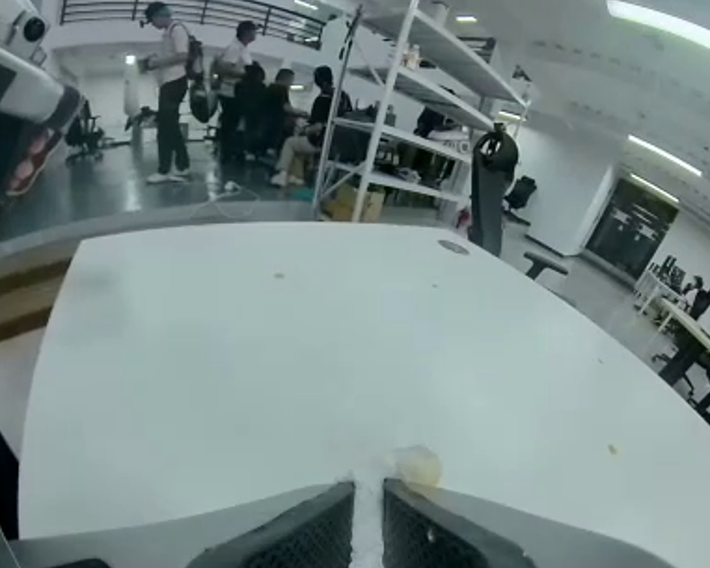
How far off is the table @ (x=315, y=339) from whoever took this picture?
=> 19.0 cm, roughly.
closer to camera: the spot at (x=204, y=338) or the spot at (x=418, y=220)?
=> the spot at (x=204, y=338)
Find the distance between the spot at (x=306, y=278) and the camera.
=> The depth is 26.4 cm.
